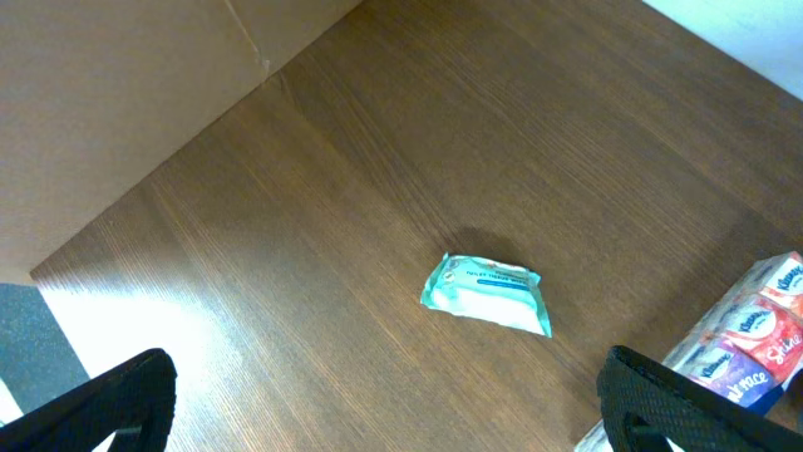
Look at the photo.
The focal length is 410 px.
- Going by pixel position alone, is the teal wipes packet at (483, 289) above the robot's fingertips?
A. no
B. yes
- B. yes
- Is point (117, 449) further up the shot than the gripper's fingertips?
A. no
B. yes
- A. no
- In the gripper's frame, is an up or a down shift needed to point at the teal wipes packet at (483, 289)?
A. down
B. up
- A. down
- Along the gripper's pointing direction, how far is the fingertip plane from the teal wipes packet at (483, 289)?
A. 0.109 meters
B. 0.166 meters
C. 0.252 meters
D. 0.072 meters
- C. 0.252 meters
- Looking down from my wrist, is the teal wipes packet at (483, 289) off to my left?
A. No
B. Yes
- A. No
